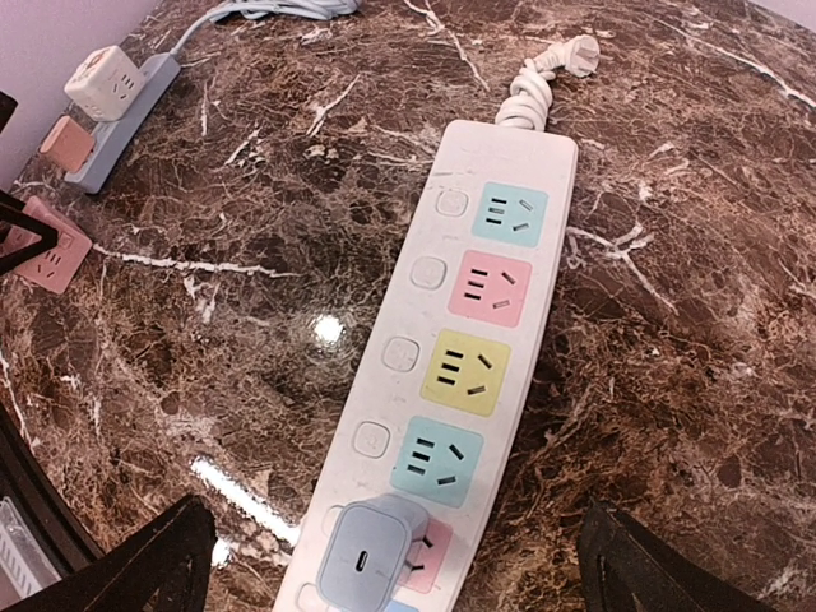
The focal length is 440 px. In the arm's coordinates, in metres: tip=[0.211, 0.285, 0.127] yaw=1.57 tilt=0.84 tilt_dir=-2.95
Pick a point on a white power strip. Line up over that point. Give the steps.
White power strip: pixel (497, 306)
Where the gripper would land: (441, 502)
Offset right in the image ~ 0.029 m
Offset up in the image ~ 0.087 m
Image right, in the arm's axes = (cos(yaw), sin(yaw)) = (cos(1.57), sin(1.57)) = (0.001, 1.000)
Image up, in the arm's axes = (-sin(yaw), cos(yaw)) = (-1.000, 0.001)
Move = offset right * image right + offset up * image up = 0.029 * (0.001, 1.000) + 0.087 * (-1.000, 0.001) = (-0.087, 0.029) m
Target = tip + move = (0.211, 0.285) + (-0.087, 0.029) = (0.124, 0.314) m
Length of the move = sqrt((-0.087)**2 + 0.029**2) = 0.092 m
Already lined up (within 0.02 m)? 0.092 >= 0.02, so no
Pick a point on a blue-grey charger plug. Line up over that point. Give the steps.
Blue-grey charger plug: pixel (376, 561)
Where the gripper would land: (441, 502)
Offset right in the image ~ -0.018 m
Offset up in the image ~ -0.018 m
Image right, in the arm's axes = (cos(yaw), sin(yaw)) = (cos(1.57), sin(1.57)) = (0.001, 1.000)
Image up, in the arm's axes = (-sin(yaw), cos(yaw)) = (-1.000, 0.001)
Move = offset right * image right + offset up * image up = -0.018 * (0.001, 1.000) + (-0.018) * (-1.000, 0.001) = (0.018, -0.018) m
Target = tip + move = (0.211, 0.285) + (0.018, -0.018) = (0.229, 0.267) m
Length of the move = sqrt(0.018**2 + (-0.018)**2) = 0.025 m
Already lined up (within 0.02 m)? 0.025 >= 0.02, so no
